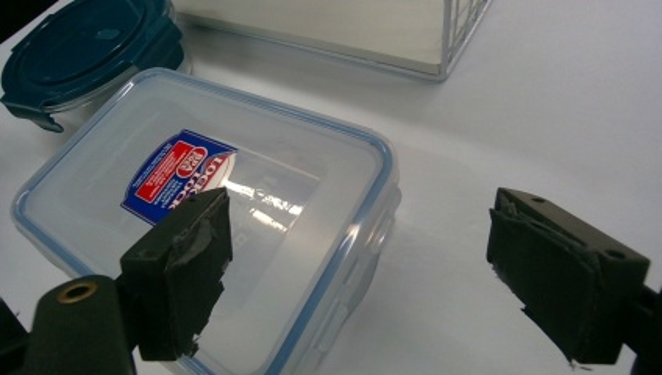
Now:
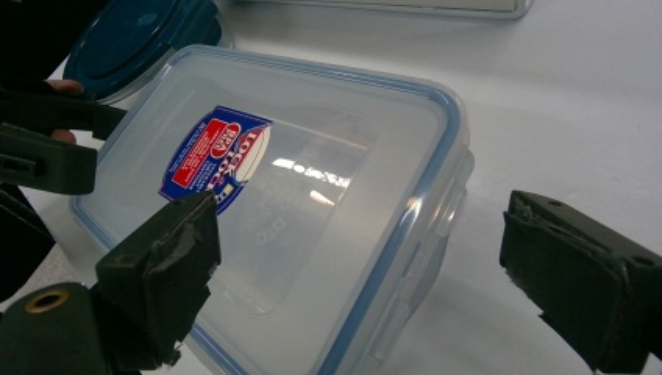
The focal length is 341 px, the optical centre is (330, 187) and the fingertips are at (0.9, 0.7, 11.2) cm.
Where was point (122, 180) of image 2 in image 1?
[78, 191]
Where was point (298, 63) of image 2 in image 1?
[263, 100]
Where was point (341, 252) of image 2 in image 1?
[292, 266]
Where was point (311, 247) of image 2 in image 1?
[267, 262]
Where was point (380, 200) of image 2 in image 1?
[326, 225]
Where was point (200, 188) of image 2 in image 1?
[166, 203]
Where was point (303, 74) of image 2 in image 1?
[267, 110]
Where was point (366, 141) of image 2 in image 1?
[318, 174]
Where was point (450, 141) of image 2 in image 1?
[384, 180]
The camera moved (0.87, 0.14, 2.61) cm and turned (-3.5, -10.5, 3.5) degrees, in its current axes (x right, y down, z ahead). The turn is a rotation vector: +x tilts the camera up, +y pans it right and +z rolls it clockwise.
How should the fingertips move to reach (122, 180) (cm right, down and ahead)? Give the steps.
Match in image 1: (78, 191)
Lens distortion: small
With the camera's turn undone = (78, 191) rotated by (3.5, 10.5, -3.5) degrees = (164, 183)
Shift in x = 164 - 122 = 42 px
Pixels from centre = 164 - 330 = -166 px
Depth = (focal length * move right - pixels from centre * move ahead) / shift = (341 * 0.87 - (-166) * 2.61) / 42 = (296.67 - (-433.26)) / 42 = 729.93 / 42 = 17.4 cm
Right of the camera = (x - centre x) * depth / focal length = (122 - 330) * 17.4 / 341 = -10.6 cm
Down from the camera = (y - centre y) * depth / focal length = (180 - 187) * 17.4 / 341 = -0.4 cm
From the fingertips = (right, down, depth) - fingertips = (-10.6, -0.4, 17.4) - (0.9, 0.7, 11.2) = (-11.5, -1.1, 6.2) cm
Between the fingers? no
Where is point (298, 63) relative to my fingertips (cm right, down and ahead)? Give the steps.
Match in image 1: (263, 100)
Lens distortion: small
With the camera's turn undone = (263, 100) rotated by (3.5, 10.5, -3.5) degrees = (320, 82)
Shift in x = 320 - 298 = 22 px
Pixels from centre = 320 - 330 = -10 px
Depth = (focal length * move right - pixels from centre * move ahead) / shift = (341 * 0.87 - (-10) * 2.61) / 22 = (296.67 - (-26.1)) / 22 = 322.77 / 22 = 14.7 cm
Right of the camera = (x - centre x) * depth / focal length = (298 - 330) * 14.7 / 341 = -1.4 cm
Down from the camera = (y - centre y) * depth / focal length = (63 - 187) * 14.7 / 341 = -5.3 cm
From the fingertips = (right, down, depth) - fingertips = (-1.4, -5.3, 14.7) - (0.9, 0.7, 11.2) = (-2.3, -6.0, 3.5) cm
Between the fingers? no
